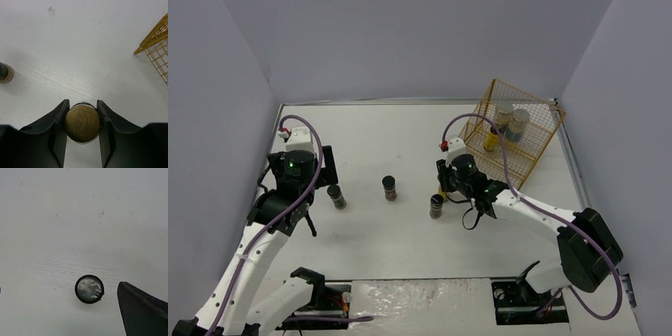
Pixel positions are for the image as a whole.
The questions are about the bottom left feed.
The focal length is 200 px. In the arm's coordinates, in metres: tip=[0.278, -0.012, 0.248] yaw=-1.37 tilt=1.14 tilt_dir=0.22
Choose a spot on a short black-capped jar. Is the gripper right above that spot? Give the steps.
Short black-capped jar: at (88, 289)
Where the gripper would land: (68, 303)
Offset right in the picture ≈ 0.030 m
Offset up in the picture ≈ 0.012 m
Picture right, in the arm's axes = (cos(yaw), sin(yaw)) = (cos(-1.37), sin(-1.37)) = (0.199, -0.980)
Picture up, in the arm's axes = (-sin(yaw), cos(yaw)) = (0.980, 0.199)
Move = offset right · picture right + offset up · picture up = 0.030 · (0.199, -0.980) + 0.012 · (0.980, 0.199) = (0.018, -0.027) m
Goal = tip + move = (0.278, -0.012) + (0.018, -0.027) = (0.296, -0.039) m
Distance to move = √(0.018² + (-0.027)²) = 0.032 m
Lined up (within 0.02 m)? 0.032 ≥ 0.02, so no
